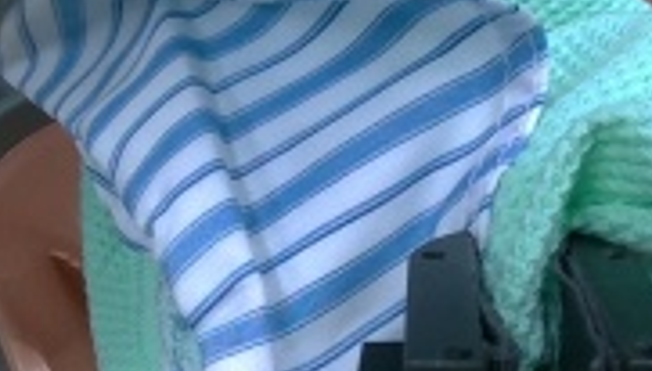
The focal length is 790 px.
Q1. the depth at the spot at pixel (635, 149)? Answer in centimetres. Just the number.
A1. 8.7

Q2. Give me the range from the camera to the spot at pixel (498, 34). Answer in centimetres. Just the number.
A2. 11.5

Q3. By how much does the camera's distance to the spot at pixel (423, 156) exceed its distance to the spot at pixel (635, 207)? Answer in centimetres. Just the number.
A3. 2.1

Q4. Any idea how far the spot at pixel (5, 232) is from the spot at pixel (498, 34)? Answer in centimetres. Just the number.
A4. 16.5

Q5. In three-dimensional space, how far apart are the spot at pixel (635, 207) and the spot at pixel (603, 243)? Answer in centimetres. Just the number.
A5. 0.6

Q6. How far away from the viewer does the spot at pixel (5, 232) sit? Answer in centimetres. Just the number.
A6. 23.0

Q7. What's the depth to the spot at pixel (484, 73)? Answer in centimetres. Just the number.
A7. 11.3

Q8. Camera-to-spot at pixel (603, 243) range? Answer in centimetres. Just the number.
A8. 9.3

